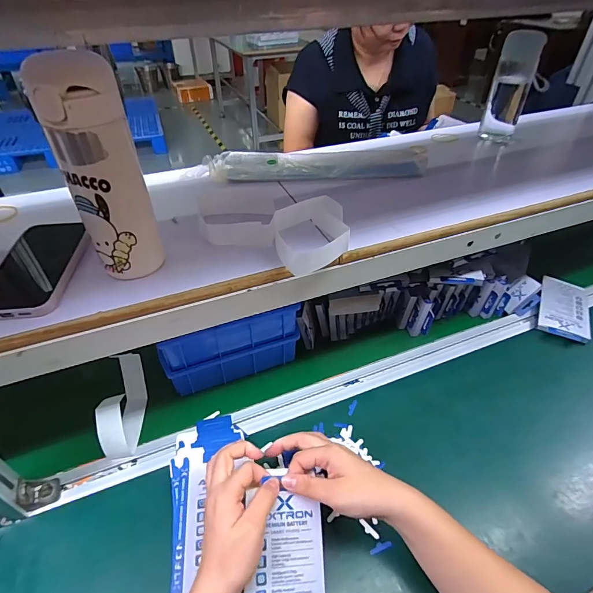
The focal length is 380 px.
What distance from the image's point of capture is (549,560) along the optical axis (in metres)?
0.404

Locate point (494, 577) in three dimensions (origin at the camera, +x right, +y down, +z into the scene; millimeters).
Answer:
(173, 245, 330)

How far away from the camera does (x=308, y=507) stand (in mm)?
389

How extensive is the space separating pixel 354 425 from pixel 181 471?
0.231 metres

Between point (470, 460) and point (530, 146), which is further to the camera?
point (530, 146)

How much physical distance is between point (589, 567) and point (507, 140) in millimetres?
637

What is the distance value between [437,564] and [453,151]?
0.658 m

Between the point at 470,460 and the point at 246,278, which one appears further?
the point at 470,460

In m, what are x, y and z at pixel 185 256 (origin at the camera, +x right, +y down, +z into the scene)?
(-0.126, -0.046, 0.430)

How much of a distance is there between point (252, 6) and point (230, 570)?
0.443 metres

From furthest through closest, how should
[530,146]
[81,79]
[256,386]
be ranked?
[530,146] → [256,386] → [81,79]

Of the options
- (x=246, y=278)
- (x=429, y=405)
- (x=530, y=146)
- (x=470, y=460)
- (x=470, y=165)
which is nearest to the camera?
(x=246, y=278)

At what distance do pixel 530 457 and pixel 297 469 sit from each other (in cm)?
32.0

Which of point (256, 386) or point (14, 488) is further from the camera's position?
point (256, 386)

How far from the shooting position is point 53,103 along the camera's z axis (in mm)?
268

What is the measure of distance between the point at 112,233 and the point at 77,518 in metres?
0.333

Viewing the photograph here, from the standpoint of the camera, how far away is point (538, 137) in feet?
3.094

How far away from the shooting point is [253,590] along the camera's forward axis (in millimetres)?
351

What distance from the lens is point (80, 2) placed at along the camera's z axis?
21.5 cm

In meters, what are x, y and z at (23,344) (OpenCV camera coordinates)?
(-0.246, 0.043, 0.340)

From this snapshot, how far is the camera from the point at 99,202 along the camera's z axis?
1.075 feet

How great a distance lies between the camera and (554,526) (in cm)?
42.7

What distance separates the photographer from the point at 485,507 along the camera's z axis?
0.445 meters
